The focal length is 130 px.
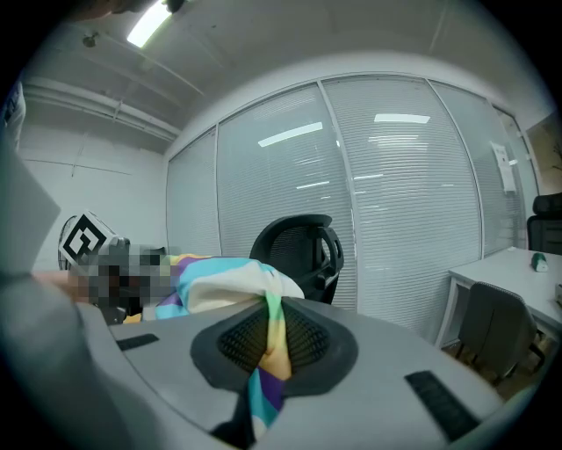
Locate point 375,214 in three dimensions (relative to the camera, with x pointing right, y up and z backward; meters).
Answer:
(0.546, 0.073, -0.671)

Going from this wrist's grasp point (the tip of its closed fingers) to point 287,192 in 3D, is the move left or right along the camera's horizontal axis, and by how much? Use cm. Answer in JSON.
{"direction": "right", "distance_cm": 5.1}

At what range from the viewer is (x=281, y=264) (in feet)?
0.952

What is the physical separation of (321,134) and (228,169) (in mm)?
776

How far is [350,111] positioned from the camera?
0.682m

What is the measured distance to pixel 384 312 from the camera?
0.634m

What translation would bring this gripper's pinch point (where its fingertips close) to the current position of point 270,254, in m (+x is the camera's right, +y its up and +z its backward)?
(-0.015, -0.004, -0.171)

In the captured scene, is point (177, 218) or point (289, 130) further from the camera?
point (177, 218)

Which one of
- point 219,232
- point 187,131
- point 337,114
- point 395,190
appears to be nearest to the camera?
point 395,190

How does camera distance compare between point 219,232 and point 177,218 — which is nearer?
point 219,232

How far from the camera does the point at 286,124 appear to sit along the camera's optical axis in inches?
33.43

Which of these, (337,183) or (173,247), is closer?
(337,183)

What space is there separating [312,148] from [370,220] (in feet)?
1.910

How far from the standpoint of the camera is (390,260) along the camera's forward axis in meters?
0.637

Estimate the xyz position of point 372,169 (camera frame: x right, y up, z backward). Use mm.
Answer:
(551, 350, -665)

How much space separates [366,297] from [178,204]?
1946 mm

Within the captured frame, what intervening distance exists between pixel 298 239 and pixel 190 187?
1.410 m

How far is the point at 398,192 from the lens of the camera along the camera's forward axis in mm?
615

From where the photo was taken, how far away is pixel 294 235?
29.7 cm

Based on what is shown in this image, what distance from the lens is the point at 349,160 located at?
0.711 metres

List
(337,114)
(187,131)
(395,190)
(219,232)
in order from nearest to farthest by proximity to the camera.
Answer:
(395,190) < (337,114) < (219,232) < (187,131)

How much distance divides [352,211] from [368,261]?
0.311 meters

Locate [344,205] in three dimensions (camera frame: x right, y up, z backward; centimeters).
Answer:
(37.9, 13.3, -73.9)

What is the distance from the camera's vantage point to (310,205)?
2.664ft

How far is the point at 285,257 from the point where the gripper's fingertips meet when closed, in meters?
0.188

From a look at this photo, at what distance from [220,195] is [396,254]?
1.337 metres

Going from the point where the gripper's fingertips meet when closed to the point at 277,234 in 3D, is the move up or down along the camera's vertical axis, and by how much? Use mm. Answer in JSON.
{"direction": "up", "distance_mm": 39}
